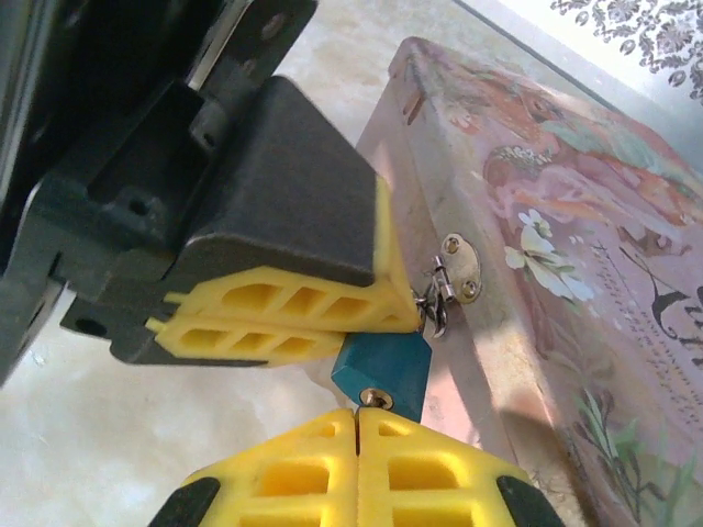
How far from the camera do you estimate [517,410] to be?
4.22 inches

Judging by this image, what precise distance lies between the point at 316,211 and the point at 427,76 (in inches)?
4.51

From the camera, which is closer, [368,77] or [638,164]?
[638,164]

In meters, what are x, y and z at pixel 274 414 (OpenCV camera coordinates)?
(-0.034, 0.064, 0.189)

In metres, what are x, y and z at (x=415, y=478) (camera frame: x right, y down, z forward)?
(0.011, 0.036, 0.073)

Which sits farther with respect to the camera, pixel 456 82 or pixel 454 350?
pixel 456 82

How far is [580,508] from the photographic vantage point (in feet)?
0.305

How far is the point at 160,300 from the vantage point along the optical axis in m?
0.075

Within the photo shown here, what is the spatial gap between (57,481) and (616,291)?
20.8 centimetres

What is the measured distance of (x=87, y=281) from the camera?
6.7cm

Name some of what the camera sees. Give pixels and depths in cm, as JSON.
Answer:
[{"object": "padlock", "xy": [385, 369], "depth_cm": 10.4}, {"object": "pink box", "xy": [571, 286], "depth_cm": 13.2}]

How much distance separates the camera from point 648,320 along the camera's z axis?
14.1 centimetres

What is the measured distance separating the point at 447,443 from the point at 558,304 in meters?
0.069

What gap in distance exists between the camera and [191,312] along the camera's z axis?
0.264ft

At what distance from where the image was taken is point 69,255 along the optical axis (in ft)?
0.205

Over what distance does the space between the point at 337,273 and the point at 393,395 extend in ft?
0.121

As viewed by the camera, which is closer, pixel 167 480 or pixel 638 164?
pixel 167 480

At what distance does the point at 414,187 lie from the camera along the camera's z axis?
15.7 cm
